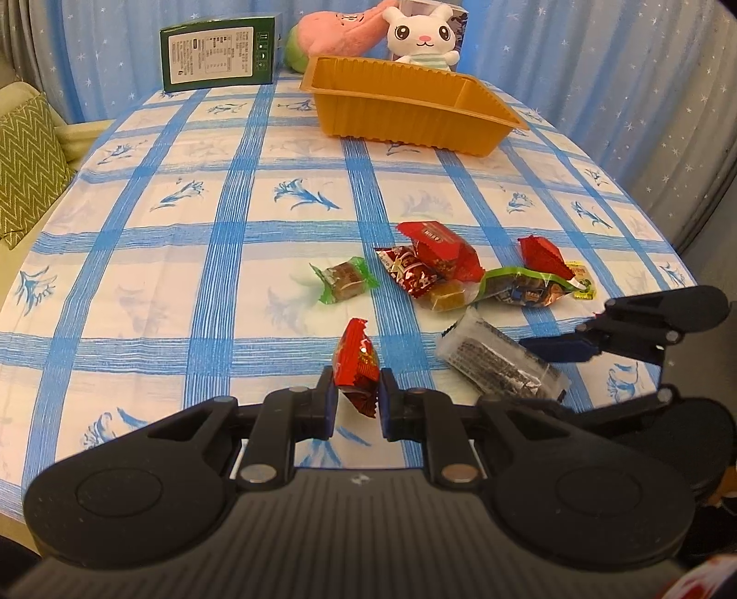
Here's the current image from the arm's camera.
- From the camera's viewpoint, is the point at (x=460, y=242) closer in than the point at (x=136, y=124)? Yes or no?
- Yes.
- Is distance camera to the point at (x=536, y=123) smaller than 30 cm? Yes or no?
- No.
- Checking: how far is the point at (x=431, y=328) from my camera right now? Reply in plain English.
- From the viewpoint of this photo, the point at (x=431, y=328) is 22.5 cm away.
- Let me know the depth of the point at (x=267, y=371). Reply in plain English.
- In this image, the depth of the point at (x=267, y=371) is roughly 19.2 cm.
